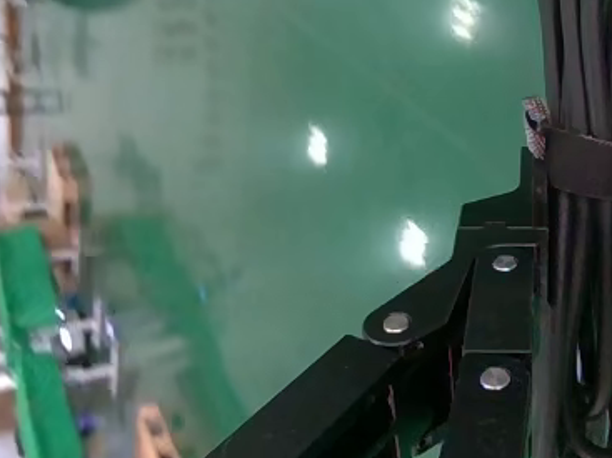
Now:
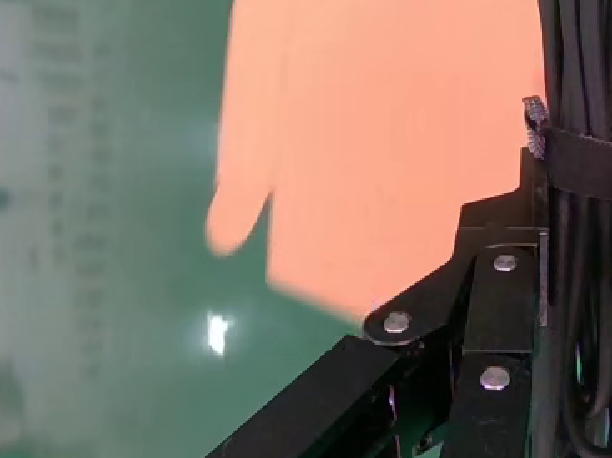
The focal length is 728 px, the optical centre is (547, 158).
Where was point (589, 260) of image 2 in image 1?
moved
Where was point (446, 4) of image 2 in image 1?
out of view
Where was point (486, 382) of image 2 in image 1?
on the gripper
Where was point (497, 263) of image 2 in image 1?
on the gripper
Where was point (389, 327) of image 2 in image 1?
on the gripper
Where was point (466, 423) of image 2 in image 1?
on the gripper
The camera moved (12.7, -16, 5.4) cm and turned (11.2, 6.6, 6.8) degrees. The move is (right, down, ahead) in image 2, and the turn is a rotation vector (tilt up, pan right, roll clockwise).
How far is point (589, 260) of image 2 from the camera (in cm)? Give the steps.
Match in image 1: it moved, so can't triangulate
Depth by eye: about 15.3 cm
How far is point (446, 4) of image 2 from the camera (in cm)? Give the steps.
Match in image 1: out of view, so can't triangulate
Depth by eye: about 33.9 cm
